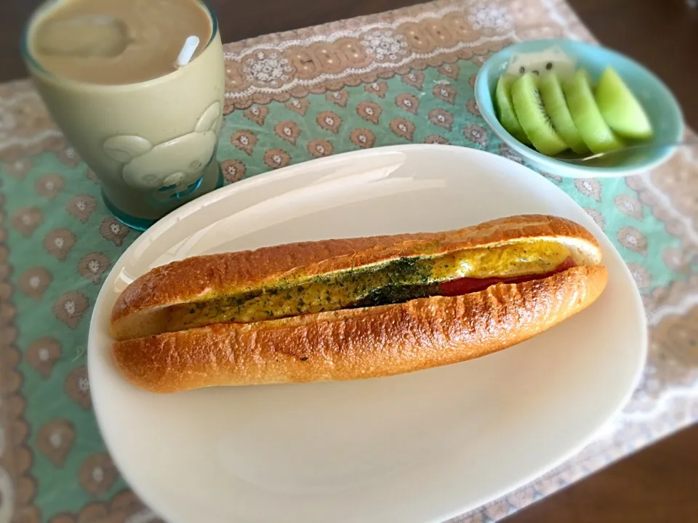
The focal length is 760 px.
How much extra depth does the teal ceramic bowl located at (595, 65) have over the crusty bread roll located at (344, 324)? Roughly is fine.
My estimate is 11 centimeters.

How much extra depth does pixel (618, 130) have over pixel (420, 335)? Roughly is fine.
My estimate is 8 centimeters.

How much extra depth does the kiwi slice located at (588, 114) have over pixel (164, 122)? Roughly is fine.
My estimate is 8 centimeters.

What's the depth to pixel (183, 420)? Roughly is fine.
About 30 centimeters.

